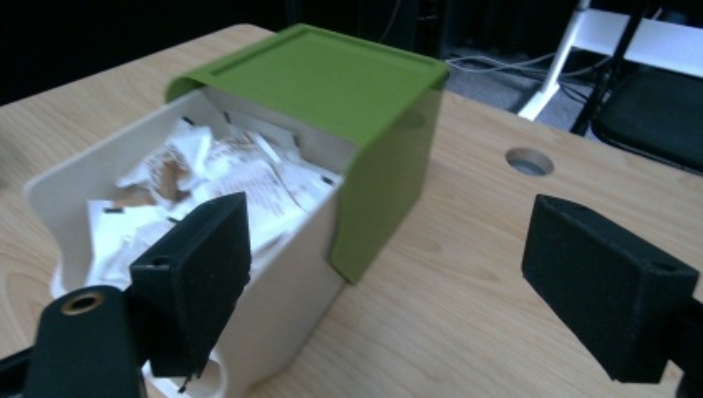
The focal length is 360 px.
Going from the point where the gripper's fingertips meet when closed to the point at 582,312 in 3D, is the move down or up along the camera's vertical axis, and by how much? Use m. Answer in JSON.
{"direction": "down", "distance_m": 0.017}

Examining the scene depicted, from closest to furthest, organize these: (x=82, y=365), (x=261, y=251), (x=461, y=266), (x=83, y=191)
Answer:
(x=82, y=365) < (x=261, y=251) < (x=83, y=191) < (x=461, y=266)

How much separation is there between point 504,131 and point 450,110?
73mm

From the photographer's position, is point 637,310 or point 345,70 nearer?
point 637,310

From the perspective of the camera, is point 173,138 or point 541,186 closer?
point 173,138

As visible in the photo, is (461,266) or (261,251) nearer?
(261,251)

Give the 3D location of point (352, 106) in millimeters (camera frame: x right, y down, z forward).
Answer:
(1, -54, 214)

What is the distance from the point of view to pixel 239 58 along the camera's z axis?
25.5 centimetres

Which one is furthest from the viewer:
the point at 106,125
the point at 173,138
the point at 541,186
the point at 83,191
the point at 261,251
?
the point at 106,125

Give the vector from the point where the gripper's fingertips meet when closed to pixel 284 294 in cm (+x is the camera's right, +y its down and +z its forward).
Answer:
(-4.1, 4.0, 6.4)

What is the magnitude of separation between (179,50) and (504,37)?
187.8cm

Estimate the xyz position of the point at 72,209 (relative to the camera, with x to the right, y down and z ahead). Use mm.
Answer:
(-157, 6, 201)

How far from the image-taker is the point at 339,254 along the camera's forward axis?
0.214 metres

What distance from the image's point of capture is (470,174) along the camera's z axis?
1.207ft

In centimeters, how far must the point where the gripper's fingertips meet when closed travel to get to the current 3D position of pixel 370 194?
10.7

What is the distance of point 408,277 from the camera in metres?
0.278

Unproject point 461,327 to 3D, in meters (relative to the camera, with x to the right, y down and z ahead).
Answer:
(0.077, 0.090, 0.250)

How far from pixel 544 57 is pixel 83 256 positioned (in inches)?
84.23

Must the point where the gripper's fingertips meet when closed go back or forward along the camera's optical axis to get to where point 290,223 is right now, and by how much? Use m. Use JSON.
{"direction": "forward", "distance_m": 0.069}

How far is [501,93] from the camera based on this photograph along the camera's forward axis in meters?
1.731

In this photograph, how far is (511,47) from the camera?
1.936m

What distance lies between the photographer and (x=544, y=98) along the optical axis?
165.9 centimetres

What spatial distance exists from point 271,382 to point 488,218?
224mm

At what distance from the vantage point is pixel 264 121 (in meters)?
0.249

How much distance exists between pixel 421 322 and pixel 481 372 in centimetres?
4.7

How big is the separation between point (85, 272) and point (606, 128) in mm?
907

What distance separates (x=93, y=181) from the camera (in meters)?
0.206
